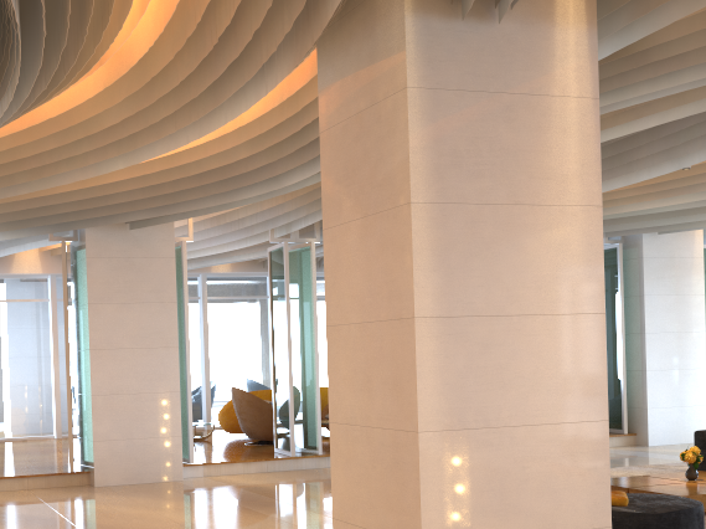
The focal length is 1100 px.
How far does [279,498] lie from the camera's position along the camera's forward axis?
12894mm

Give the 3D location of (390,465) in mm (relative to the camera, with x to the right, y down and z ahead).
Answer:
(215, 1153, 6283)

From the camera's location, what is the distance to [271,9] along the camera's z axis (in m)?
7.04

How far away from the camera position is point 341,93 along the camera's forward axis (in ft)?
22.7

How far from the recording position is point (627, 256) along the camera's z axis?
19.0 m

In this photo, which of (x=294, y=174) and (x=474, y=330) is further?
(x=294, y=174)

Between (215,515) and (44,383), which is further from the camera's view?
(44,383)

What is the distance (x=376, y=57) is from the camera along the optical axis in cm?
648

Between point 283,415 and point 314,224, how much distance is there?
2.94m

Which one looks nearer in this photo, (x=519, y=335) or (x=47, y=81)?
(x=519, y=335)

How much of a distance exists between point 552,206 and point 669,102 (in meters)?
3.30

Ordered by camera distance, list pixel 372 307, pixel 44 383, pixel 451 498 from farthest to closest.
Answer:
pixel 44 383
pixel 372 307
pixel 451 498

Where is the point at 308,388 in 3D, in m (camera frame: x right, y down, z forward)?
(-0.68, 1.87, 16.63)

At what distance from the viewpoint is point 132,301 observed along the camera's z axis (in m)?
15.0

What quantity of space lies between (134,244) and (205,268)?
25.6 feet

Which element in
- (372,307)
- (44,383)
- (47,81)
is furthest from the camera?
(44,383)

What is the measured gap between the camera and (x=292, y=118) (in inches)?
408

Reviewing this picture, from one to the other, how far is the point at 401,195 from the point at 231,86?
2372 mm

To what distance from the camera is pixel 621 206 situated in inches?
610

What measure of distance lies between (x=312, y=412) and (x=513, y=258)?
34.6ft

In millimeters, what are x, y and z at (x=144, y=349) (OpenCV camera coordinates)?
(-2882, 1169, 15041)

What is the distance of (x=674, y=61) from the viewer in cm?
799

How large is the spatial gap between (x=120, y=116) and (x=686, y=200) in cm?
817
